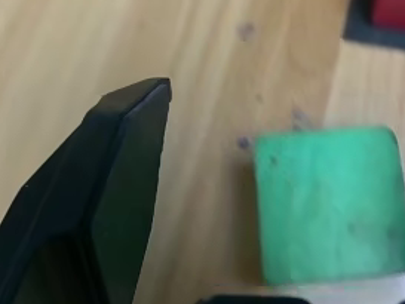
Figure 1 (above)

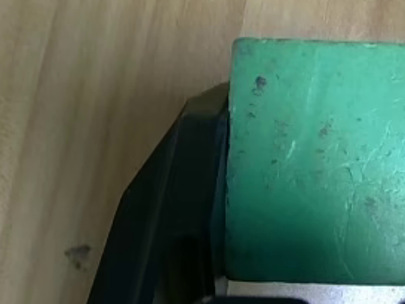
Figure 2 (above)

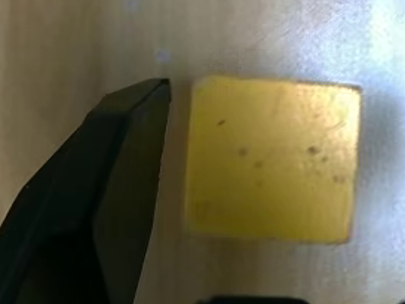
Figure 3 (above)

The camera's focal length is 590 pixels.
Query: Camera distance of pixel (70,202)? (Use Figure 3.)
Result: Approx. 87mm
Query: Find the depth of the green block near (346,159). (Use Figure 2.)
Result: Approx. 93mm
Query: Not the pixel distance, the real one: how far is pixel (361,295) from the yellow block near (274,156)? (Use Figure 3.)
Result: Approx. 68mm
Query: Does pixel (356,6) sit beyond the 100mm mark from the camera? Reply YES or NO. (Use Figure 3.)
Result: YES
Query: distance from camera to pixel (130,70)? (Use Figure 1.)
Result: Approx. 214mm
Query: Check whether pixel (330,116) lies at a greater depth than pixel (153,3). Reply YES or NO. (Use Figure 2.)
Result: NO
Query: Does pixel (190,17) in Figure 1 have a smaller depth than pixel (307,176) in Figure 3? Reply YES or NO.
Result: NO
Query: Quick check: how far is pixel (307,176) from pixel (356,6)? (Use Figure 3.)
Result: Approx. 65mm
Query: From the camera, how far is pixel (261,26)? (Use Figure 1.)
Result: Approx. 212mm
